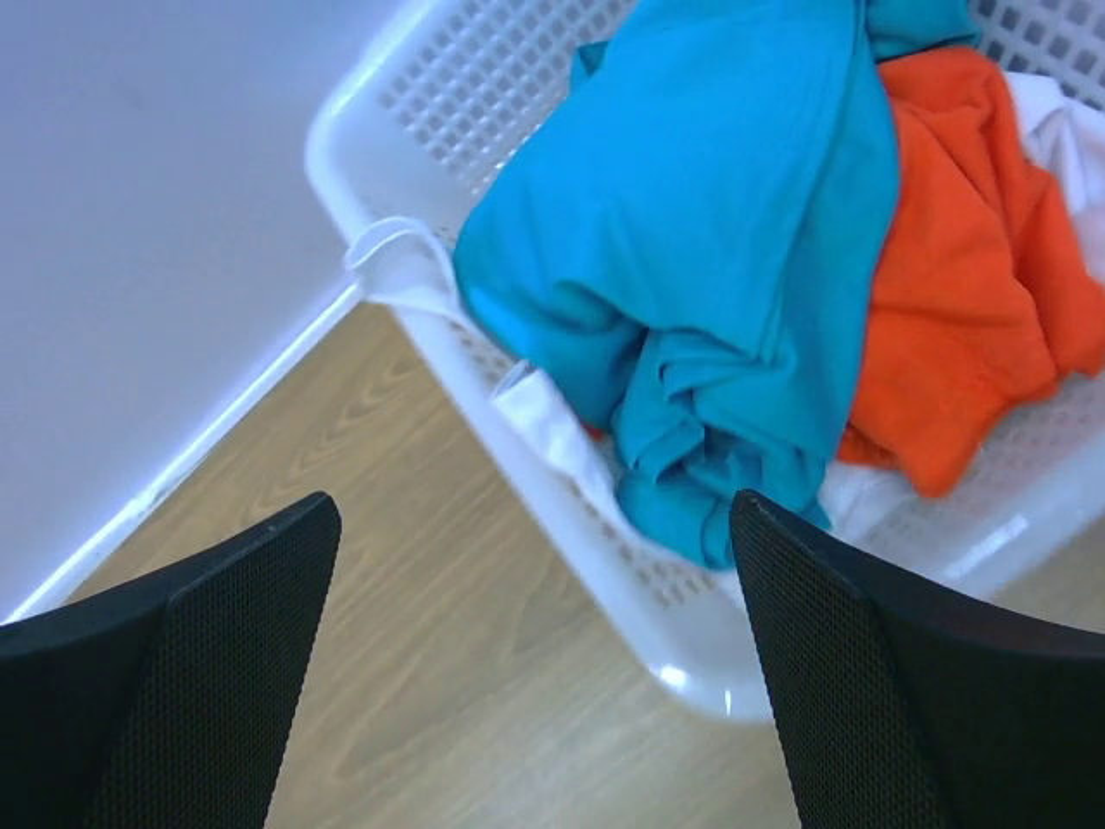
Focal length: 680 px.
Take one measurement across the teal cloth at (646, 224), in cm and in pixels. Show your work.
Actual span ≈ 15.6 cm
Edge pixels: (499, 178), (868, 294)
Span in the image = √((868 − 499)² + (294 − 178)²) = 387 px
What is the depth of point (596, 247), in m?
0.246
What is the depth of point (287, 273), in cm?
42.5
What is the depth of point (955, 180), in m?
0.241
